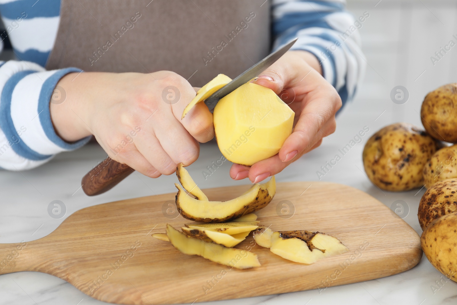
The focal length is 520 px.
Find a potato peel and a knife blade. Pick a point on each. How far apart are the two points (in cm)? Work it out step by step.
Potato peel: pixel (212, 250), depth ≈ 38.5 cm
Knife blade: pixel (247, 75), depth ≈ 40.5 cm
Gap in the image plane ≈ 13.4 cm
Depth gap = 40.5 - 38.5 = 2.0 cm
Distance = √(gap in the image plane² + depth gap²) = √(13.4² + 2.0²) = 13.5 cm
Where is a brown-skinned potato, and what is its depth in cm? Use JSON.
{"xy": [398, 157], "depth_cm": 49.2}
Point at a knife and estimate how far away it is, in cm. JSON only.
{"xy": [121, 171], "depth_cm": 46.2}
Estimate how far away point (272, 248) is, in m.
0.391
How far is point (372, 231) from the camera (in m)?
0.424
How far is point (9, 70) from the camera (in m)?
0.500
